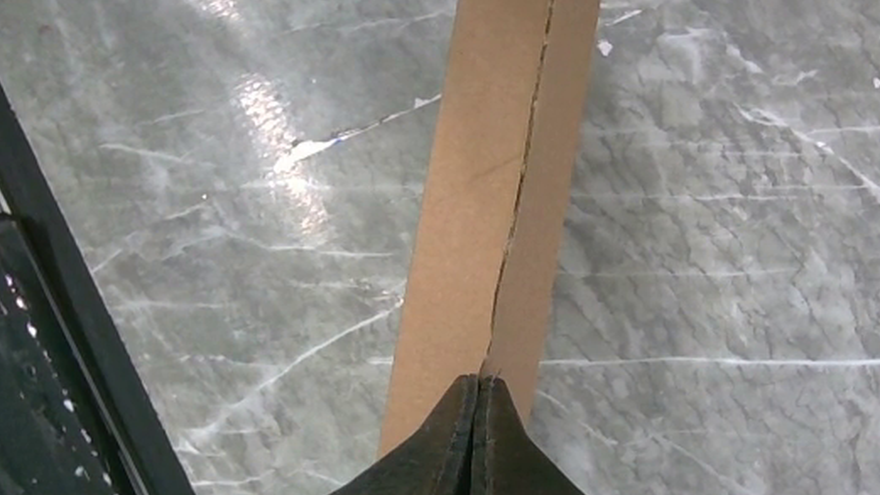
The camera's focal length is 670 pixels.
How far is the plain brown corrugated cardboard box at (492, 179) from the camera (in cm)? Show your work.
Actual size ≈ 3.6 cm
Endpoints: (429, 168), (569, 193)
Size in pixels = sqrt((569 - 429)^2 + (193 - 168)^2) = 142 px
Depth = focal length * actual size / size in pixels = 670 * 3.6 / 142 = 17.0 cm
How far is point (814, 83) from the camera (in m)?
0.291
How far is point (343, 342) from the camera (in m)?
0.305
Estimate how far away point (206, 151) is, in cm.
29.7
